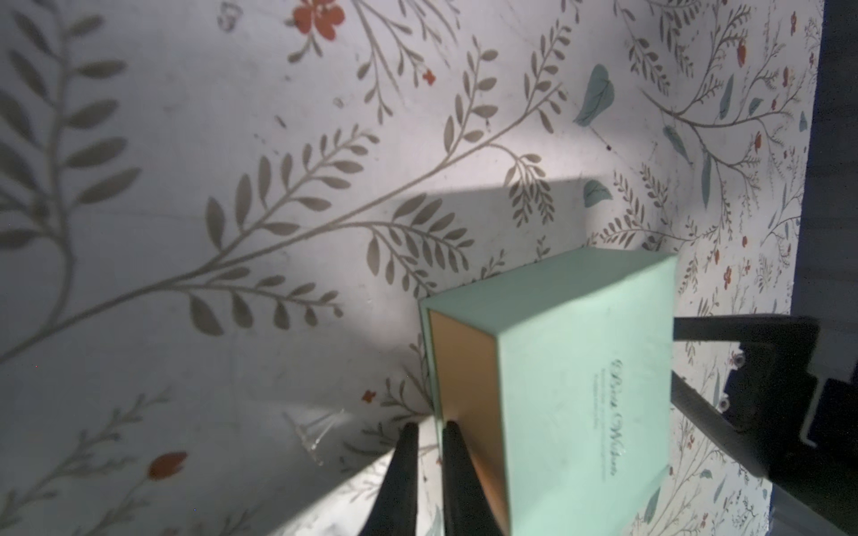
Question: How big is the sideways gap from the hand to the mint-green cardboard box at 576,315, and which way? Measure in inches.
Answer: Right 1.6 in

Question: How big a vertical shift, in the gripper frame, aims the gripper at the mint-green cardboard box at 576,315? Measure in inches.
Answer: Up 1.6 in

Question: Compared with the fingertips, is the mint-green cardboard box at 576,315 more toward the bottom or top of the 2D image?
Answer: Top

